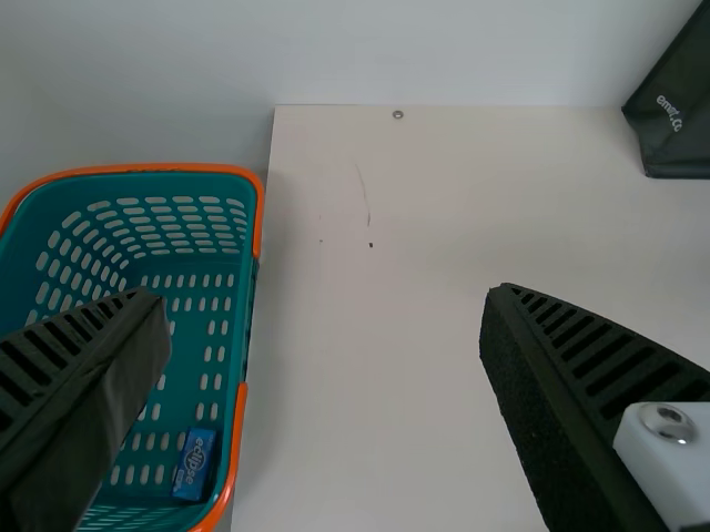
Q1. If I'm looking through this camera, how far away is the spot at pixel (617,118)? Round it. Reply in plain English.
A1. 59 cm from the camera.

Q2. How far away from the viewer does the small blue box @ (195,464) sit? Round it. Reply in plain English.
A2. That's 50 cm.

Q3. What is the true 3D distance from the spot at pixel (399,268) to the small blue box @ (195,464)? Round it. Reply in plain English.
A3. Around 33 cm.

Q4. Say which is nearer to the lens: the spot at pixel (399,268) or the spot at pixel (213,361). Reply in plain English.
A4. The spot at pixel (399,268), by the look of it.

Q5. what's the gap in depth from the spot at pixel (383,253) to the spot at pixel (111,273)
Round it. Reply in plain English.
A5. Approximately 9 cm.

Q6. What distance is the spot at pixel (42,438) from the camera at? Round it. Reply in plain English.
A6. It's roughly 7 cm from the lens.

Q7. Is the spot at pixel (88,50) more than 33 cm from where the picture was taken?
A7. yes

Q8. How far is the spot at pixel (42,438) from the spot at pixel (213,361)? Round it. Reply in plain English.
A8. That's roughly 54 cm.

